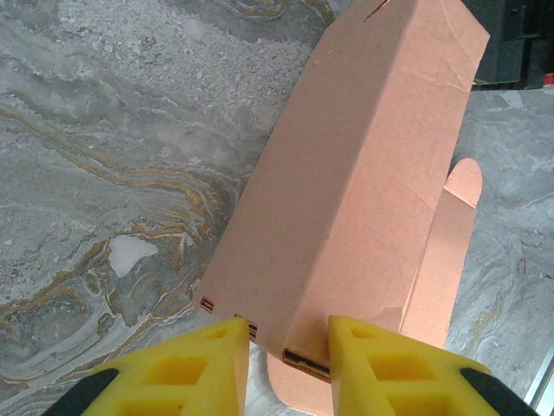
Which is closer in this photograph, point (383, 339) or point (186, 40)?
point (383, 339)

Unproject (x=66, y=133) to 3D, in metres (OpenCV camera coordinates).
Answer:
(-0.100, -0.035, 0.157)

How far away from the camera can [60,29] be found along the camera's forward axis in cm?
16.0

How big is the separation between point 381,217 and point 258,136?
0.114m

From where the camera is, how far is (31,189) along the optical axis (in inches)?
5.85

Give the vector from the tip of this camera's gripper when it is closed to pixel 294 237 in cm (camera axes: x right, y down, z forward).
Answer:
(0.3, -2.5, 2.0)

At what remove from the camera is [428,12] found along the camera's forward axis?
0.403 feet

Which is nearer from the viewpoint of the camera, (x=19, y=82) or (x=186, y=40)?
(x=19, y=82)

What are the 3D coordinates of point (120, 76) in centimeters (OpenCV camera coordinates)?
(-8.1, -6.6, 17.0)

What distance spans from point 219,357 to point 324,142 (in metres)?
0.087

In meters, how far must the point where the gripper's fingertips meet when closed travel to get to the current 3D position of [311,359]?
0.009

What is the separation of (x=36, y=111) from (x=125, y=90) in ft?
0.131

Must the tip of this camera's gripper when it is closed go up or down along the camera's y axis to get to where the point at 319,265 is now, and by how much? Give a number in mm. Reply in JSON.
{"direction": "up", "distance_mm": 19}

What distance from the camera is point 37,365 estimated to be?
0.143 metres

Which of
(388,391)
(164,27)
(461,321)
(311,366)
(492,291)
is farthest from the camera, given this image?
(492,291)

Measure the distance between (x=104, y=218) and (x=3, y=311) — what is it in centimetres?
5.4

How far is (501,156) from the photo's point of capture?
0.309 metres

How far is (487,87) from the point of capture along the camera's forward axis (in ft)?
0.606

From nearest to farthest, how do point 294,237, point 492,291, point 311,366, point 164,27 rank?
point 311,366
point 294,237
point 164,27
point 492,291

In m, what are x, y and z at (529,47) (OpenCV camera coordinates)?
(0.124, -0.080, 0.167)

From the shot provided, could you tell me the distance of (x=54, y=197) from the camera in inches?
5.99

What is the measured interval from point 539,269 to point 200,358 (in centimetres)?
36.1

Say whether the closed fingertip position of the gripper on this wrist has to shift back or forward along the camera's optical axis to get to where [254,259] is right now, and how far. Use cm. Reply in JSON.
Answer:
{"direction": "forward", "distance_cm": 3.8}

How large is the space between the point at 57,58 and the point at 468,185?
0.941 feet

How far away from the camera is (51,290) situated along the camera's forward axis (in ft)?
0.486

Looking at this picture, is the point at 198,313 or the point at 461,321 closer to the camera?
the point at 198,313

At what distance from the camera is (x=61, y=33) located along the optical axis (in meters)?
0.160
